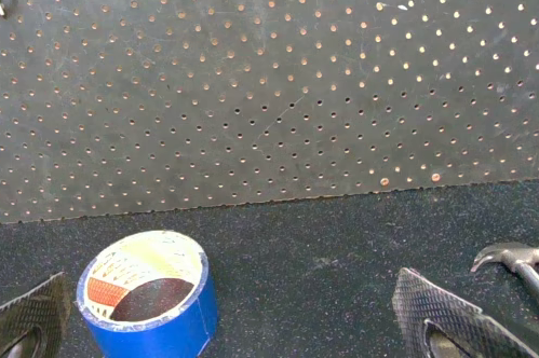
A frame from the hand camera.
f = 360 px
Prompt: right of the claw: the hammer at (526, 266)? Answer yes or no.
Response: Yes

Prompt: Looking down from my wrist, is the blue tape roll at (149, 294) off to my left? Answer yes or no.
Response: Yes

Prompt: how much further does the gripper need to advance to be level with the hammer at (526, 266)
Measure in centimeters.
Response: 12 cm

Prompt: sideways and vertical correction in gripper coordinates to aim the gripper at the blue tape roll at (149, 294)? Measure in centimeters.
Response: Left 7 cm and down 15 cm

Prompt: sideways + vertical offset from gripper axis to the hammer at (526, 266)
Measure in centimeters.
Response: Right 21 cm and down 11 cm

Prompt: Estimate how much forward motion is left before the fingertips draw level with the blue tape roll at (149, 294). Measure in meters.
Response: 0.13 m

